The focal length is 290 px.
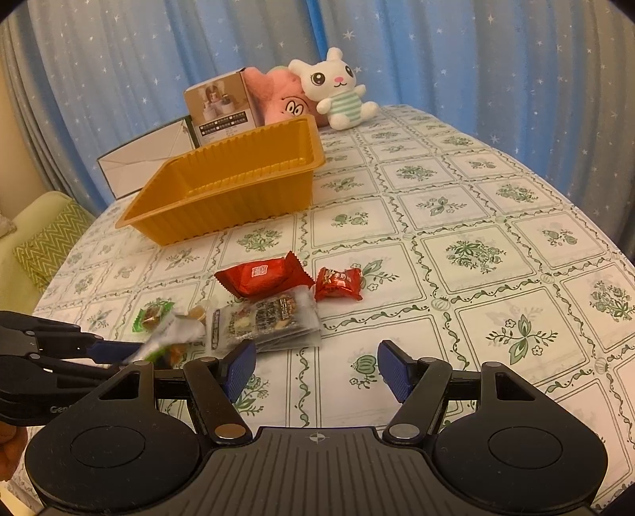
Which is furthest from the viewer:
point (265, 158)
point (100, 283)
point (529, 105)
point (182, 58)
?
point (182, 58)

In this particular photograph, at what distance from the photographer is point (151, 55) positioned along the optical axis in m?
0.67

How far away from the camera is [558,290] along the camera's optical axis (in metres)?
0.18

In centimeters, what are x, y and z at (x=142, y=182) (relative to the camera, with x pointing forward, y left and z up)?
(60.5, 42.0, 22.2)

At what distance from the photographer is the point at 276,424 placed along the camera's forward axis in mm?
163

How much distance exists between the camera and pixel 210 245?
13.20 inches

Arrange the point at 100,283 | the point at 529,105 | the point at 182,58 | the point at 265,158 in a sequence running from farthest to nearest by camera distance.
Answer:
the point at 182,58 > the point at 529,105 > the point at 265,158 > the point at 100,283

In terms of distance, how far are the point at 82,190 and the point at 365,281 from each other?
1573 millimetres

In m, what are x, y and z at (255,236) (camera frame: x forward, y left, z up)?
(0.325, 0.068, 0.043)

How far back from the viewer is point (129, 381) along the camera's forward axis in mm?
73

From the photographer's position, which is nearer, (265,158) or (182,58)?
(265,158)

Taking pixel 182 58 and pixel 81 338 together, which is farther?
pixel 182 58

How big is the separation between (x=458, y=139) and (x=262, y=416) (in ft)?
1.58

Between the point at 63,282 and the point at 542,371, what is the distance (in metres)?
0.64

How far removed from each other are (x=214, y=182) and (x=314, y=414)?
431 millimetres

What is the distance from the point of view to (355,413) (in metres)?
0.16

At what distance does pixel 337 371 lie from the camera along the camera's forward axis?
0.18 m

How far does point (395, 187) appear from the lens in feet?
1.12

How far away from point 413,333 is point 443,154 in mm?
316

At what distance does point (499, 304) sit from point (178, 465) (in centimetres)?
21.5

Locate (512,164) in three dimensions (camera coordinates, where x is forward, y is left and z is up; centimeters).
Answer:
(33.6, -28.1, 15.8)

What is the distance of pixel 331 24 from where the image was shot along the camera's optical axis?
0.56 metres
